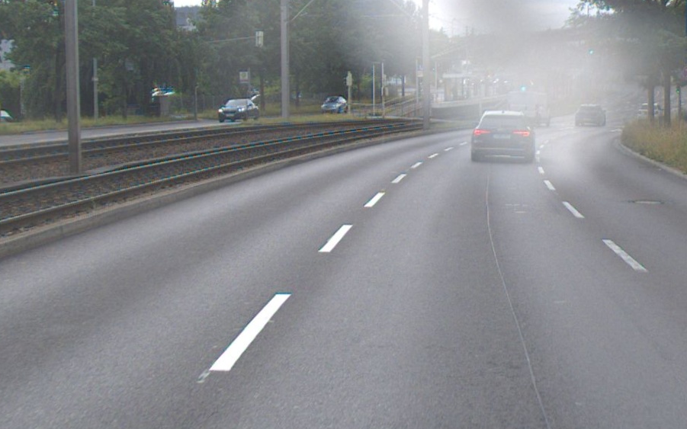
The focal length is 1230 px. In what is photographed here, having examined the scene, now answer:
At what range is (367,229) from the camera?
15587 mm

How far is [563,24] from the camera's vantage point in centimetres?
4776

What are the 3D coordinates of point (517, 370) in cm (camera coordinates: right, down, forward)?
(104, 90, 743)

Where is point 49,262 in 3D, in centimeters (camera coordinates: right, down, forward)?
(-277, 42, 1214)

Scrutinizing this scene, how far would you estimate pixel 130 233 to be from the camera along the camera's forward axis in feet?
48.6

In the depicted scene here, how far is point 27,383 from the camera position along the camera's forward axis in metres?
7.10

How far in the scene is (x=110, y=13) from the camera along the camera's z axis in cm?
7001

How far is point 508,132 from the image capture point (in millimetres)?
33549

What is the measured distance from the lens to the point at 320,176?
26066 millimetres

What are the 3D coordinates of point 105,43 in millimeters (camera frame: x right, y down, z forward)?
(-13337, -9212, 70858)

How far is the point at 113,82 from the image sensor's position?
260ft

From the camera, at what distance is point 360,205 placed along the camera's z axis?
1933cm
